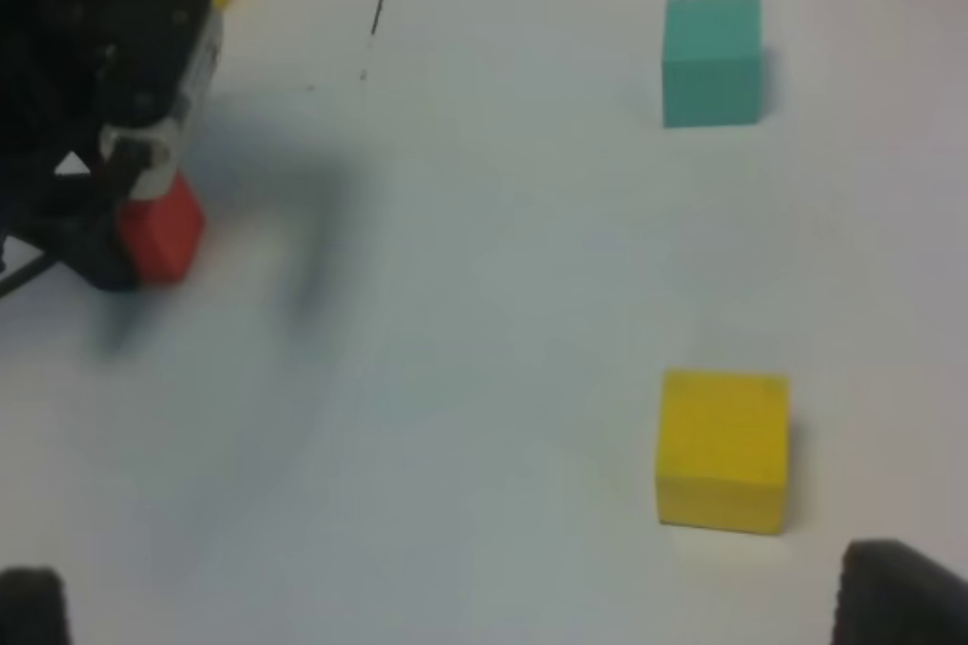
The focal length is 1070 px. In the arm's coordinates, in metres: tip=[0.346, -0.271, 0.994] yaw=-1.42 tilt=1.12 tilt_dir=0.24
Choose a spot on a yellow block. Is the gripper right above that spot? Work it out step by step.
Yellow block: at (723, 442)
Spot straight below the gripper: below the image
Gap right in the image: about 0.075 m
Gap up in the image: about 0.146 m
Image right, in the arm's axes = (cos(yaw), sin(yaw)) = (cos(-1.42), sin(-1.42)) = (0.150, -0.989)
Image up, in the arm's axes = (-sin(yaw), cos(yaw)) = (0.989, 0.150)
Move = gap right * image right + gap up * image up = 0.075 * (0.150, -0.989) + 0.146 * (0.989, 0.150) = (0.156, -0.052) m
Target = tip + move = (0.346, -0.271) + (0.156, -0.052) = (0.502, -0.323) m
Length of the move = sqrt(0.156^2 + (-0.052)^2) = 0.164 m
Lined up (within 0.02 m)? 0.164 >= 0.02, so no
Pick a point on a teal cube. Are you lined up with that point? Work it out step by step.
Teal cube: at (714, 34)
Spot straight below the gripper: below the image
Gap right in the image: about 0.109 m
Gap up in the image: about 0.335 m
Image right, in the arm's axes = (cos(yaw), sin(yaw)) = (cos(-1.42), sin(-1.42)) = (0.150, -0.989)
Image up, in the arm's axes = (-sin(yaw), cos(yaw)) = (0.989, 0.150)
Move = gap right * image right + gap up * image up = 0.109 * (0.150, -0.989) + 0.335 * (0.989, 0.150) = (0.348, -0.058) m
Target = tip + move = (0.346, -0.271) + (0.348, -0.058) = (0.694, -0.329) m
Length of the move = sqrt(0.348^2 + (-0.058)^2) = 0.353 m
Lined up (within 0.02 m)? 0.353 >= 0.02, so no
